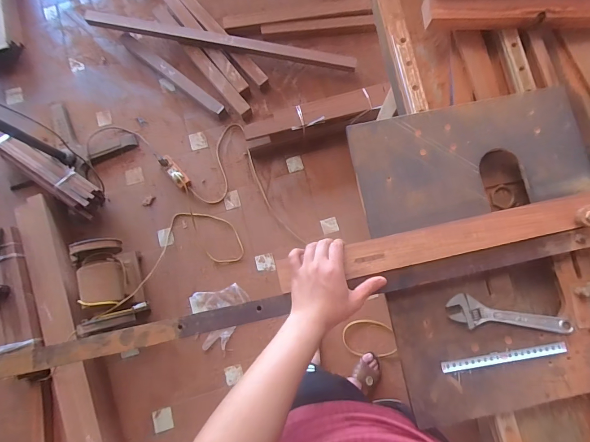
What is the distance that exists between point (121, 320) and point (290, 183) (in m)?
0.824

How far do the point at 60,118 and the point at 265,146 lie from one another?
0.880 metres

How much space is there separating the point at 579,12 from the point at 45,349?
1.091m

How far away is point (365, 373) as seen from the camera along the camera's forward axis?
130.8cm

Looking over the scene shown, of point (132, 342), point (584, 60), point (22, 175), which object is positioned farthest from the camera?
point (22, 175)

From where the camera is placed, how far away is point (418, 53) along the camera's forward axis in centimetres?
67.4

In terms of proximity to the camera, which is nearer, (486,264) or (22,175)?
(486,264)

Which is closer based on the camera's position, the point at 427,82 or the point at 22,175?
the point at 427,82

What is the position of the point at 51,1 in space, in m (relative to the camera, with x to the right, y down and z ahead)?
(-1.169, -1.058, 1.699)

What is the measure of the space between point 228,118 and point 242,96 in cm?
11.4

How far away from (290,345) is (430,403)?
0.871 ft

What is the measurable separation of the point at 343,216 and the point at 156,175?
840 millimetres

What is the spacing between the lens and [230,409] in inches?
14.48

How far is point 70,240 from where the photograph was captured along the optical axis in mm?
1451

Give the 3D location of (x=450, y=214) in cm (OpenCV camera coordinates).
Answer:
(26.3, -1.2, 56.7)

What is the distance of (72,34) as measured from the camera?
5.393ft

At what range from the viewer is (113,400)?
4.382 ft

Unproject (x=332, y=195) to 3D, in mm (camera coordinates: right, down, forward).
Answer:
(163, -109, 1460)

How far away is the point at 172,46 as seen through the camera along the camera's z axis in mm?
1614

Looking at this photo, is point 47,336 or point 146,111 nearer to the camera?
point 47,336

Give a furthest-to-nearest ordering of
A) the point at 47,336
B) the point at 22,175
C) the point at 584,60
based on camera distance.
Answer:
the point at 22,175
the point at 47,336
the point at 584,60

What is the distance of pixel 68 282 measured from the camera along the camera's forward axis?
4.436 ft

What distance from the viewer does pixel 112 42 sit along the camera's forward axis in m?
1.635
